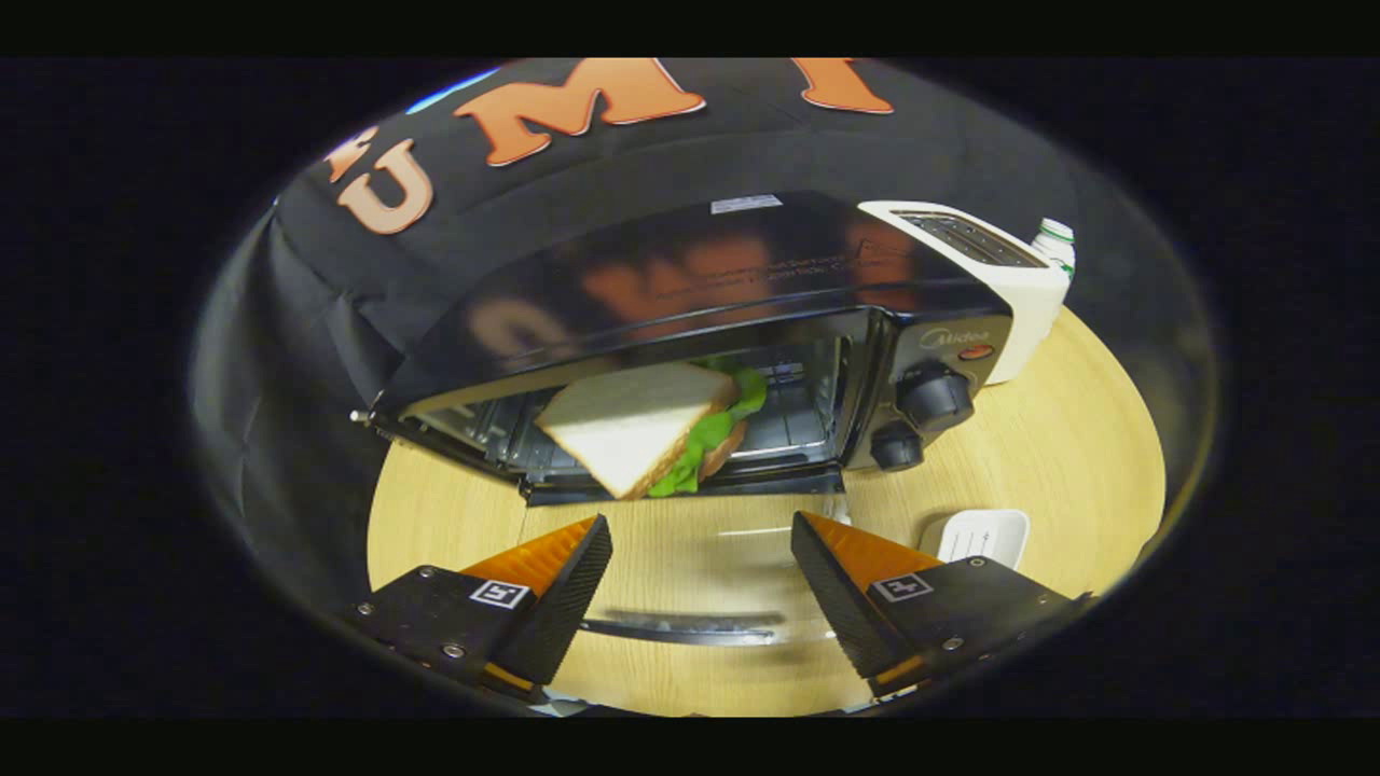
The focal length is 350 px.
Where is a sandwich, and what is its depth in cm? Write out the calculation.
Pixel: (649, 421)
Opposite edges: (559, 445), (747, 418)
Size in pixels = √((747 - 559)² + (445 - 418)²) = 190 px
Physical size ≈ 13.5 cm
Distance from the camera = focal length · physical size / size in pixels = 350 · 13.5 / 190 = 24.9 cm
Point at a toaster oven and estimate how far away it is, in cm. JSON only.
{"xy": [783, 281], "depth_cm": 13.2}
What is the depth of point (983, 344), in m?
0.10
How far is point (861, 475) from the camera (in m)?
0.26
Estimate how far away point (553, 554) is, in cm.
11.0
